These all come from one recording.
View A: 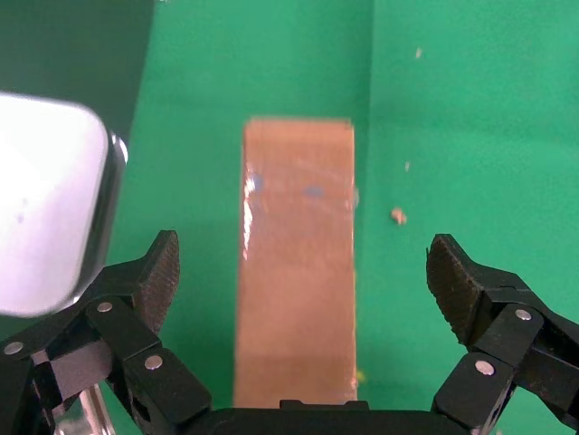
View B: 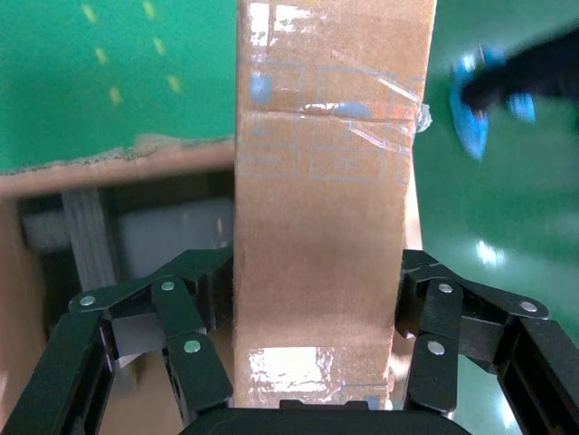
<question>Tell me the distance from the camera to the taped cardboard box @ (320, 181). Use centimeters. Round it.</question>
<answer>Approximately 12 centimetres.</answer>
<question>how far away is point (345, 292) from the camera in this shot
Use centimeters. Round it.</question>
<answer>Approximately 12 centimetres.</answer>
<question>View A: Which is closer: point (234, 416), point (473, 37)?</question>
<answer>Point (234, 416).</answer>
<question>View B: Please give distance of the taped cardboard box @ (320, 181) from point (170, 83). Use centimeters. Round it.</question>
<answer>Approximately 47 centimetres.</answer>
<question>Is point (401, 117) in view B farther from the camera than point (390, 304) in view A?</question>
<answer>No.</answer>
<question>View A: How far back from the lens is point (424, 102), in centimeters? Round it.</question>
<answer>Approximately 43 centimetres.</answer>
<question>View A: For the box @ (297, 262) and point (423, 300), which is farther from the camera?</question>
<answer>Point (423, 300).</answer>
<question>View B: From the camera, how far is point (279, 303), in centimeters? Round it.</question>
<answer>Approximately 12 centimetres.</answer>
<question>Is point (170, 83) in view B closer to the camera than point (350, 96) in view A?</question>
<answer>No.</answer>
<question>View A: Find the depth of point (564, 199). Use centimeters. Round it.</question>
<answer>Approximately 41 centimetres.</answer>
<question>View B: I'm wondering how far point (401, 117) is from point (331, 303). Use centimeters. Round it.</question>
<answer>Approximately 6 centimetres.</answer>
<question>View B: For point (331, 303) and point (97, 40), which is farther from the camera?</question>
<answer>Point (97, 40).</answer>
